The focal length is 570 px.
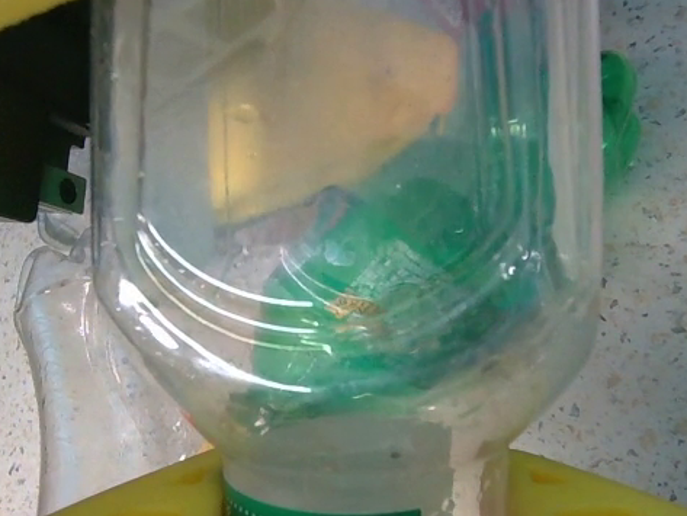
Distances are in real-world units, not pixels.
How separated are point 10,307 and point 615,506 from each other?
1.112ft

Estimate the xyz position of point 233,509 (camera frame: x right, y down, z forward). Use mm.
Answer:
(-14, 32, 72)

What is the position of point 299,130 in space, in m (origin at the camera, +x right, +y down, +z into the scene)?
(-0.007, -0.022, 0.099)

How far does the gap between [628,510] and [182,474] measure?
0.060m

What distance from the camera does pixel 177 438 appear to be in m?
0.227

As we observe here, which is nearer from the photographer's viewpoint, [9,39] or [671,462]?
[9,39]

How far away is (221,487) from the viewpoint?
77 millimetres

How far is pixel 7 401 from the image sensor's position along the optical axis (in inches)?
11.64

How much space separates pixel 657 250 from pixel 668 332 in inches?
0.96

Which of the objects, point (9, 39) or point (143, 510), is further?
point (9, 39)

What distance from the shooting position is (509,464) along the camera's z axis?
0.082 metres

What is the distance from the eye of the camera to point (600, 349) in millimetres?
161

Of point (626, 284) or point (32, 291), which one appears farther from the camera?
point (32, 291)

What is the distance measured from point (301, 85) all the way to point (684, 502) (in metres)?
0.137

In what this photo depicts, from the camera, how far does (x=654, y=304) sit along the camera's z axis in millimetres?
158

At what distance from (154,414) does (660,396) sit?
0.187 meters

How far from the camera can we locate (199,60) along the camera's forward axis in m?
0.099

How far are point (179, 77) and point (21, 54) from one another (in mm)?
46

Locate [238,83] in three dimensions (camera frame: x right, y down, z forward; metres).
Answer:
(-0.018, -0.030, 0.099)

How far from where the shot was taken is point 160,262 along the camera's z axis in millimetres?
97

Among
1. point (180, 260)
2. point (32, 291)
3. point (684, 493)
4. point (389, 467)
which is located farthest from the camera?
point (32, 291)

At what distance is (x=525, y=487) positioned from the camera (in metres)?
0.074

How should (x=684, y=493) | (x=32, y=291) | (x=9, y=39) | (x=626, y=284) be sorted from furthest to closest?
(x=32, y=291)
(x=626, y=284)
(x=684, y=493)
(x=9, y=39)
